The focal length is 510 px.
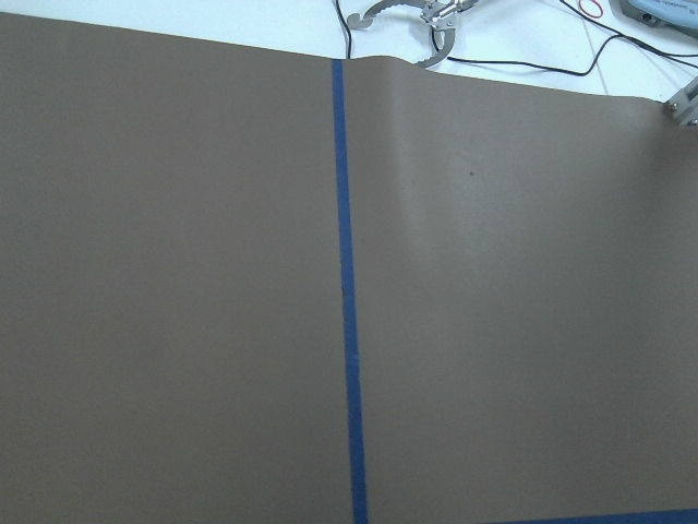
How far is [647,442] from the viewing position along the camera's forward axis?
15.27 inches

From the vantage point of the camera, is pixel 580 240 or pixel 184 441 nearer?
pixel 184 441

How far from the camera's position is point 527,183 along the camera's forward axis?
1.530 feet

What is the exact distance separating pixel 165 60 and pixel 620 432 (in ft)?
1.561

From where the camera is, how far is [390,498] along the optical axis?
13.14 inches

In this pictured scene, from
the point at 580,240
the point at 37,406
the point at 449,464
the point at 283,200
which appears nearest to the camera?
the point at 37,406

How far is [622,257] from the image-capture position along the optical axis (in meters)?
0.456

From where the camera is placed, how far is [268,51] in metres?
0.462

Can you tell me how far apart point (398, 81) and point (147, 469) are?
0.383 m

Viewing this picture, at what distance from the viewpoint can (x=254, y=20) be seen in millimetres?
620

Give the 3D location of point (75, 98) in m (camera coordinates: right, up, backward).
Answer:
(-0.217, 0.132, -0.401)

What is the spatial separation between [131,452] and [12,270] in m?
0.147

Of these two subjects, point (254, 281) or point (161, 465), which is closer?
point (161, 465)

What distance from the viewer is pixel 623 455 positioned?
0.380 metres

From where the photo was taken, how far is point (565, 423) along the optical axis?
381mm

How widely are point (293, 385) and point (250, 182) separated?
0.537ft

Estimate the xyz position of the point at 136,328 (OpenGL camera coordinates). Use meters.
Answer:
(-0.144, -0.042, -0.343)

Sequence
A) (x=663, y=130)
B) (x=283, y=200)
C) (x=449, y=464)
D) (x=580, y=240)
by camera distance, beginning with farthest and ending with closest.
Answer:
(x=663, y=130) > (x=580, y=240) > (x=283, y=200) > (x=449, y=464)

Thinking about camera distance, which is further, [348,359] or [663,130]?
[663,130]

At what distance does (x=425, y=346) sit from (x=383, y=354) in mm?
34

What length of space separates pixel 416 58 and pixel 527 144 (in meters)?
0.240

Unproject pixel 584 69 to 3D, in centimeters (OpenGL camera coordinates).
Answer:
(33.1, 27.6, -71.5)

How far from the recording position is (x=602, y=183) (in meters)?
0.487
